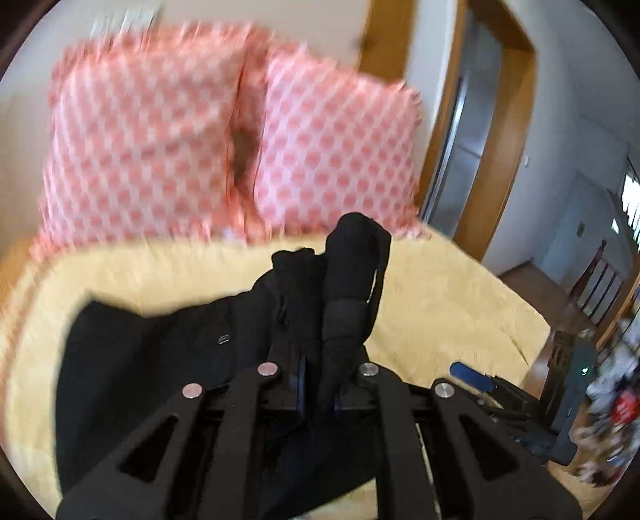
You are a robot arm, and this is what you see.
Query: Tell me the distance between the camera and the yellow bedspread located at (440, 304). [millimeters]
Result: The yellow bedspread located at (440, 304) sits about 359 mm away.
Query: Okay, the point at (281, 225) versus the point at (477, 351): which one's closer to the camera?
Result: The point at (477, 351) is closer to the camera.
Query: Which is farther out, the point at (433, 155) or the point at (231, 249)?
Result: That would be the point at (433, 155).
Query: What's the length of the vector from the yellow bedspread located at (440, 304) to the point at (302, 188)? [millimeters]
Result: Straight line: 311 mm.
